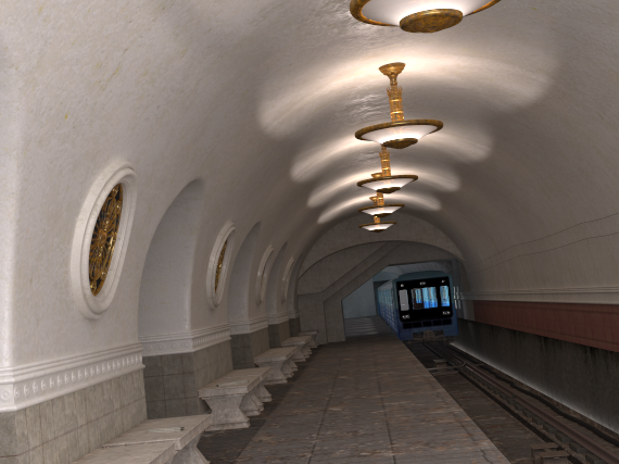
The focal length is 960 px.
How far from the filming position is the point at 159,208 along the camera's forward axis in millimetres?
9059

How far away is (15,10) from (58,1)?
0.37 m

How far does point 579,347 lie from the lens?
16.5m

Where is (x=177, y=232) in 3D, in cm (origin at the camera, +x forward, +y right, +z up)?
(1135, -156, 0)

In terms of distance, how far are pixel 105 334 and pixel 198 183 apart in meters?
3.06

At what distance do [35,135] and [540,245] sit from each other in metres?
13.6

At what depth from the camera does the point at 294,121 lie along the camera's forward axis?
475 inches

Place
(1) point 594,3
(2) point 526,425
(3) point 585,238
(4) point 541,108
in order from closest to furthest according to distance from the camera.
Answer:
(1) point 594,3 → (4) point 541,108 → (3) point 585,238 → (2) point 526,425

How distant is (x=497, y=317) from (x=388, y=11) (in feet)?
66.2

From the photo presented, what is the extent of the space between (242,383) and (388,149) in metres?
6.69

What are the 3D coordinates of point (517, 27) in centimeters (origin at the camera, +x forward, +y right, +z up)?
(917, 197, 193)

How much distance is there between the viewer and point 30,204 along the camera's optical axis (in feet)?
18.9

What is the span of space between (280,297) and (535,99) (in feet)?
46.5

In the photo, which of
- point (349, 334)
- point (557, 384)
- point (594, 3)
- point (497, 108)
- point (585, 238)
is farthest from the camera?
point (349, 334)

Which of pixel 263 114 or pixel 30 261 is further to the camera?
pixel 263 114

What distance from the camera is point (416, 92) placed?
12.6m

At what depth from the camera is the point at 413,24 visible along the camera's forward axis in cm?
607

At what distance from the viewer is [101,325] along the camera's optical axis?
7641mm

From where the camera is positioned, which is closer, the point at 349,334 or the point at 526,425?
the point at 526,425

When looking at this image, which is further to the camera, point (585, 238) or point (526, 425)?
point (526, 425)

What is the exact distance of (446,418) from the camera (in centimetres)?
1064

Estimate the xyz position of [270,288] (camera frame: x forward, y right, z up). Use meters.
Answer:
(23.58, -0.95, -1.39)

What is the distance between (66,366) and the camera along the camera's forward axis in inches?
260
